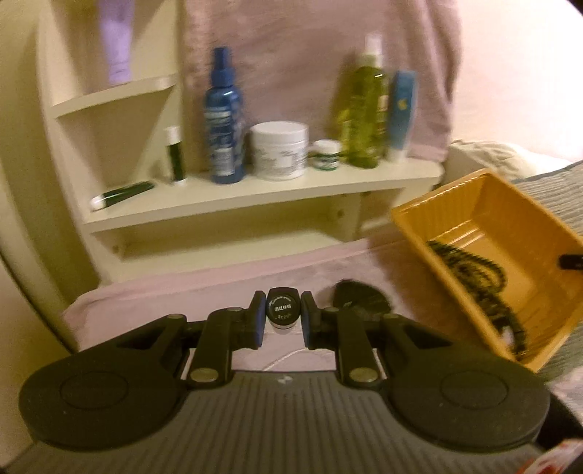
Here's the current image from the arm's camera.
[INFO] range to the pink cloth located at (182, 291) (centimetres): 28
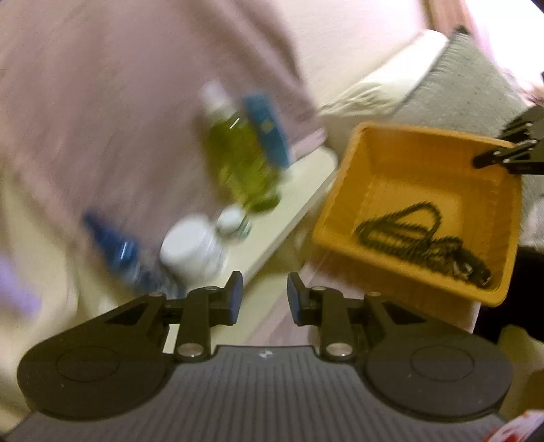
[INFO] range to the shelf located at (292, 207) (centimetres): 32
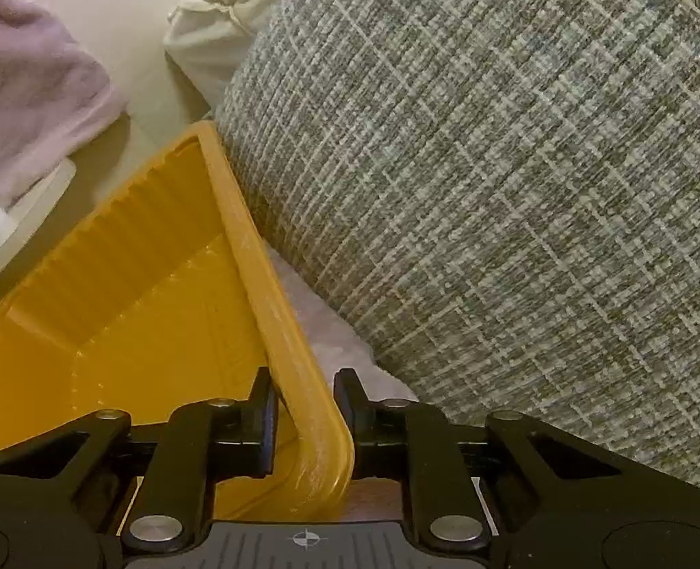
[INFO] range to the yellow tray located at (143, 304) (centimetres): 30
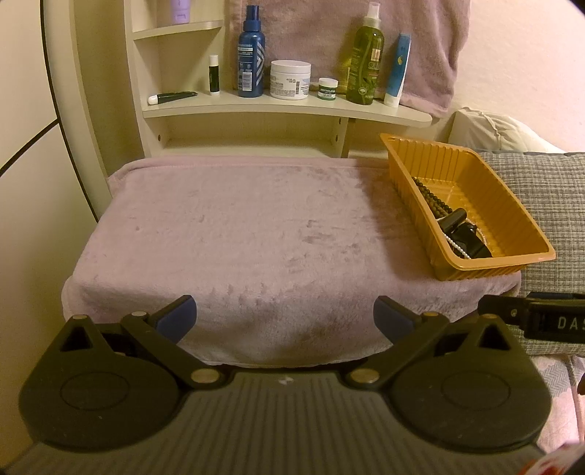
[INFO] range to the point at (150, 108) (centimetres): 35
